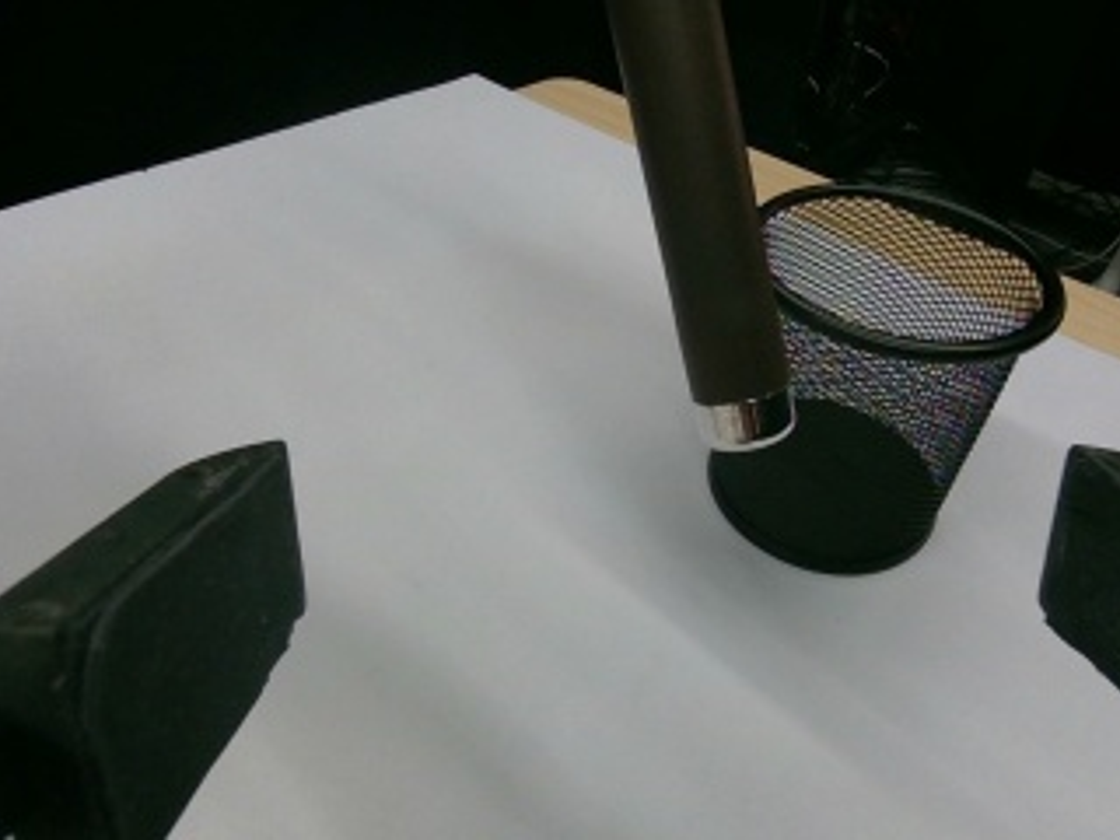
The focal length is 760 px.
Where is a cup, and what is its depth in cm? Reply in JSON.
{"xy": [918, 295], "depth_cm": 25.4}
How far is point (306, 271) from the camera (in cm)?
36.9
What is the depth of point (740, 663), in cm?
22.9
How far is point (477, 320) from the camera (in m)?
0.346
